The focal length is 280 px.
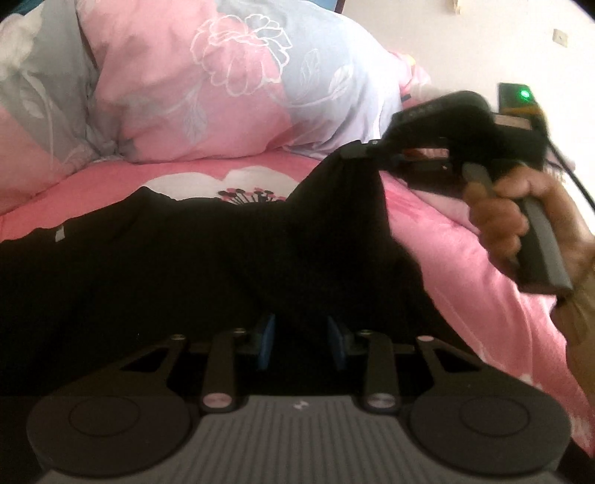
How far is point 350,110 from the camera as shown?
0.360 m

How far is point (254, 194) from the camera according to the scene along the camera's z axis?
299 mm

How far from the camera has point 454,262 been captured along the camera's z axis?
284 millimetres

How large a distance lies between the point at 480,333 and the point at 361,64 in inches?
14.44

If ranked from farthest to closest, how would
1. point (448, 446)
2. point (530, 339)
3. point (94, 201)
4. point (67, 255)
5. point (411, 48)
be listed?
point (411, 48)
point (94, 201)
point (530, 339)
point (67, 255)
point (448, 446)

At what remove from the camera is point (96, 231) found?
17.5 centimetres

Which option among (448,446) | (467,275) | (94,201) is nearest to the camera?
(448,446)

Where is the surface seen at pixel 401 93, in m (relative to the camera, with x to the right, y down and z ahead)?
(0.178, -0.282, 0.402)

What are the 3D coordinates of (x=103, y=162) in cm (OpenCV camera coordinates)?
(-25.2, -11.9, 27.8)

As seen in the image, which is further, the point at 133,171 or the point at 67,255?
the point at 133,171

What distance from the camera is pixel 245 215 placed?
0.211 m

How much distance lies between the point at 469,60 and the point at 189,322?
160.3cm

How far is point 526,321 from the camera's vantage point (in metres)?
0.207

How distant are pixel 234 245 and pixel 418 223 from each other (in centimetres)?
26.2

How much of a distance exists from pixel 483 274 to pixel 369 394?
288mm

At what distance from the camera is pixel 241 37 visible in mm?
225

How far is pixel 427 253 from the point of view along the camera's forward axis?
0.937 feet

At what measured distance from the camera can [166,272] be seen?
0.164 meters

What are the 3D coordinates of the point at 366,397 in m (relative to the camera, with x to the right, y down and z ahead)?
(0.017, 0.036, 0.062)

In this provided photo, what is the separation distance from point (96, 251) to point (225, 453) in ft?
0.594

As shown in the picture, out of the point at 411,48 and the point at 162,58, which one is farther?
the point at 411,48

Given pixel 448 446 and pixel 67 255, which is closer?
pixel 448 446

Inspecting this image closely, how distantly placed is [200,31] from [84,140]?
185 mm
